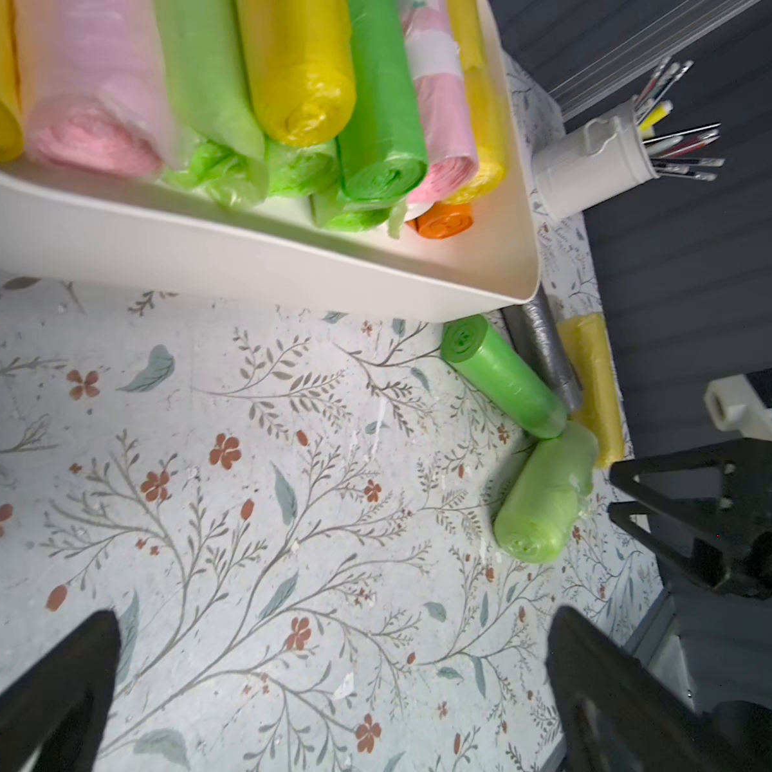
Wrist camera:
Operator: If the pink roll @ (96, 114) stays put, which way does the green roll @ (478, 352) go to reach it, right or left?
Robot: left
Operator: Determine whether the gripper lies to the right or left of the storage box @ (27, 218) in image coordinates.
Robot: right
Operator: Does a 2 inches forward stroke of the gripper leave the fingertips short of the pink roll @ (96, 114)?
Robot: Yes
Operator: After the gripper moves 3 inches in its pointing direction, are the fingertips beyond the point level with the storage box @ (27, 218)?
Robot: Yes
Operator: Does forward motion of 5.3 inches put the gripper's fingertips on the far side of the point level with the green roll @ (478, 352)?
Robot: No
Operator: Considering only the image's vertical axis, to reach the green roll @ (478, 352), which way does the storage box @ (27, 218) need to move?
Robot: down
